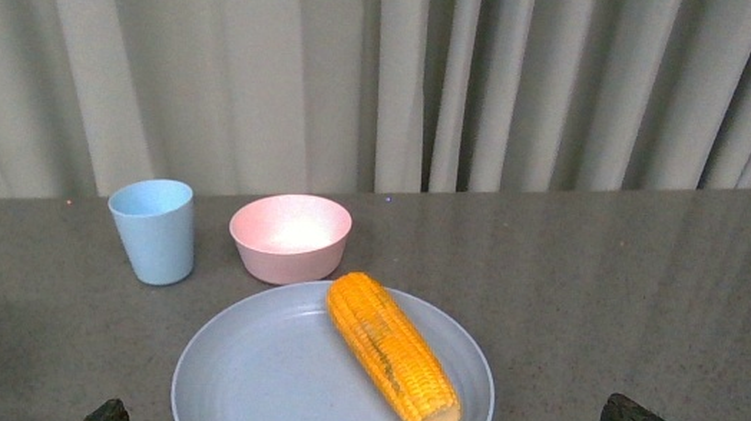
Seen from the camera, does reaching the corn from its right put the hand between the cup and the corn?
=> No.
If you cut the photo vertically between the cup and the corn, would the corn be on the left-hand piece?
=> No.
